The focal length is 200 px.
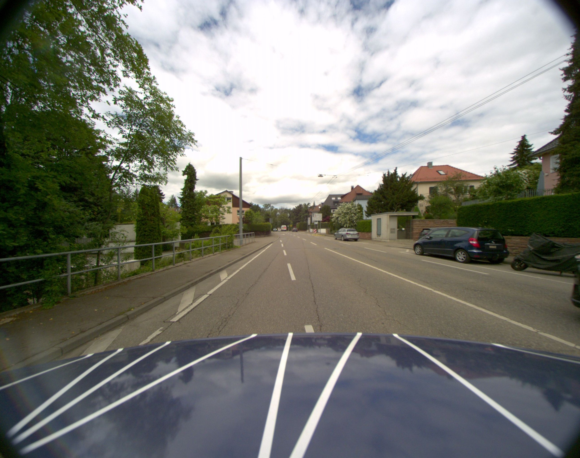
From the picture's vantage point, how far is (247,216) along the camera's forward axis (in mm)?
31940

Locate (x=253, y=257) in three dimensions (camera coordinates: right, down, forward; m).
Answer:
(-2.34, 1.58, 12.53)

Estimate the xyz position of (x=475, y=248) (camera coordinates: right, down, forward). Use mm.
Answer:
(7521, 715, 8308)

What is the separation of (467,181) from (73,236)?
134ft

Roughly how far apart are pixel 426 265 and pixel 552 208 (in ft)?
18.3

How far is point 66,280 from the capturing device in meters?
5.27

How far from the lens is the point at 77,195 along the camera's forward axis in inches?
194

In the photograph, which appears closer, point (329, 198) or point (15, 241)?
point (15, 241)

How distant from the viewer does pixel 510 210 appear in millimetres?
10032

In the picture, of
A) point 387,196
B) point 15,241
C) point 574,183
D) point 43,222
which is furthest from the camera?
point 387,196

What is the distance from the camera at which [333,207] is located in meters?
65.8

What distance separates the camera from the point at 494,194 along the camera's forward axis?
1172cm

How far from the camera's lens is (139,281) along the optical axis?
6443 mm

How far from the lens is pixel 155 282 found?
644 centimetres

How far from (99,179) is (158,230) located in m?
10.9

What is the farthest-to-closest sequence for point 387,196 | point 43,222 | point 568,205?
point 387,196, point 568,205, point 43,222

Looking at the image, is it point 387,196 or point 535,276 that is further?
point 387,196

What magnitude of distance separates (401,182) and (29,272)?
3238cm

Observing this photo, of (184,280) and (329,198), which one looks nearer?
(184,280)

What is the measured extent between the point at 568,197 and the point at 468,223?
165 inches

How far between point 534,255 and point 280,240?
21875 millimetres

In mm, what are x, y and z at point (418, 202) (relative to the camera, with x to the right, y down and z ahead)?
(18140, -4080, 29126)

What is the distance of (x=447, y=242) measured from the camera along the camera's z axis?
9.43m
